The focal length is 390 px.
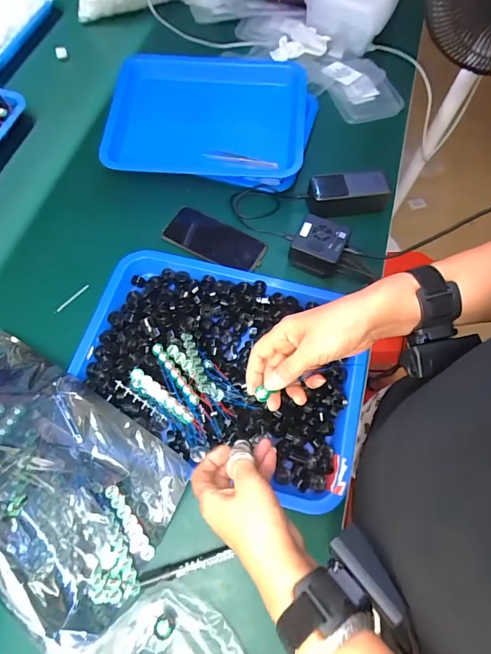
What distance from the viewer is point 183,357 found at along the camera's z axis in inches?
19.90

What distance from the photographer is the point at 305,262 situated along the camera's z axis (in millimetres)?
608

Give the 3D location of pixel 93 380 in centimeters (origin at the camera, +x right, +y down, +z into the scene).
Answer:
(-20.6, 7.3, 52.9)

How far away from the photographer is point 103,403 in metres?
0.481

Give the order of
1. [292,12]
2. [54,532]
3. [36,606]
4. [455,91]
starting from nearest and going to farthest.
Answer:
[36,606] < [54,532] < [292,12] < [455,91]

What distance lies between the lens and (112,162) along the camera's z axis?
2.027 feet

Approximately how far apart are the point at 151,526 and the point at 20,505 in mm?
153

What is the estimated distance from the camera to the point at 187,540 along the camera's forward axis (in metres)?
0.470

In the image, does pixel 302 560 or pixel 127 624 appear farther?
pixel 127 624

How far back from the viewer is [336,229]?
1.987 ft

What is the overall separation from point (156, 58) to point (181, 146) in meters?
0.153

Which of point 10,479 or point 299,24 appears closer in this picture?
point 10,479

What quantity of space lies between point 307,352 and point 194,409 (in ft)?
0.637

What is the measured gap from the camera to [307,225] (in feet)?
1.988

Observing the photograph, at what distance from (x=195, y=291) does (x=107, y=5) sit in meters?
0.659

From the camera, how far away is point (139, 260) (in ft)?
1.945

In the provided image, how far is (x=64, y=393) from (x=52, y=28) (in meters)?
0.728

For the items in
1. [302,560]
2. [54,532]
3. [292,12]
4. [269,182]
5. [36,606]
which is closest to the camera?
[302,560]

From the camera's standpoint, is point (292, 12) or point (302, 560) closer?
point (302, 560)

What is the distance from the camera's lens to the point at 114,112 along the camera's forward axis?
0.625 metres

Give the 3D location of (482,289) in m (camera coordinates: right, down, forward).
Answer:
(0.203, -0.033, 0.334)

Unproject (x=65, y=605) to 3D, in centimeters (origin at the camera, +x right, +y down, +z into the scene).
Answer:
(-19.5, 30.3, 42.5)

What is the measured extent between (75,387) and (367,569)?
0.386 meters
